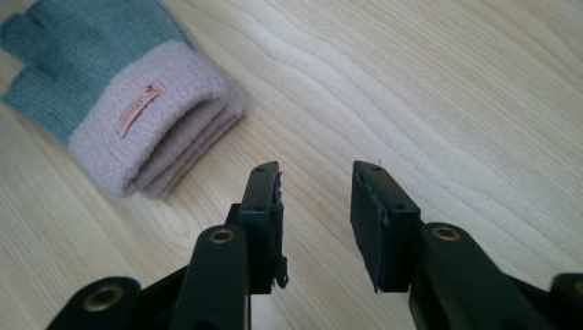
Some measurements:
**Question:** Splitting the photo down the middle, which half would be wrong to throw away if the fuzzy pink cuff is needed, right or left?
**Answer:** left

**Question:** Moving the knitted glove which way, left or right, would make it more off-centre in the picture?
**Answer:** left

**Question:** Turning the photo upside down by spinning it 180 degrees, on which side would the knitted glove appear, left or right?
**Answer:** right

